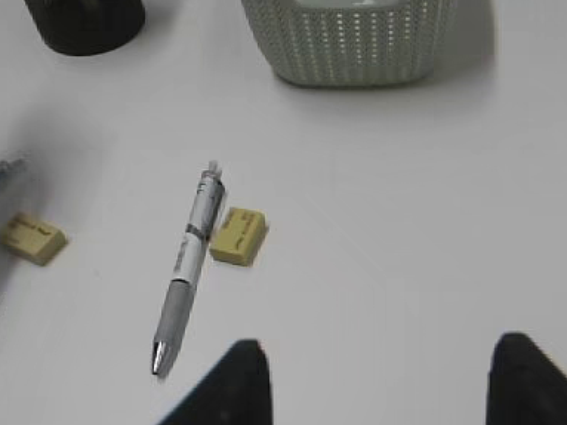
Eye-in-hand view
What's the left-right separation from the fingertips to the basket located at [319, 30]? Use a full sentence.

Centering the tool tip on the basket located at [319, 30] calls for a sideways translation of 32 millimeters left.

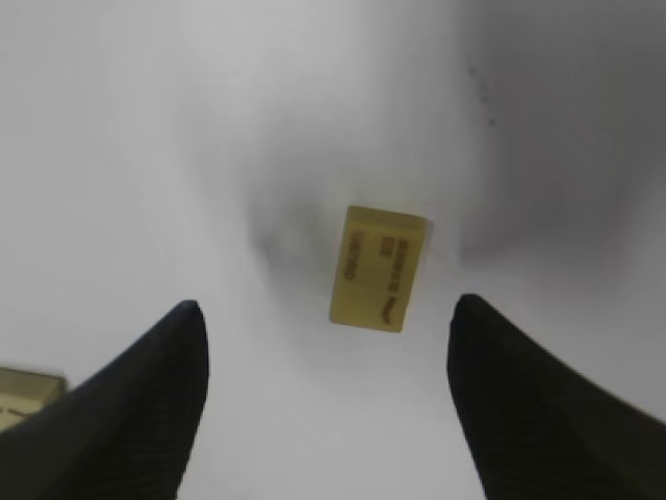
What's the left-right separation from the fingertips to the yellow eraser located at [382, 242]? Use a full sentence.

Centering the tool tip on the yellow eraser located at [382, 242] calls for a sideways translation of 14 millimeters right.

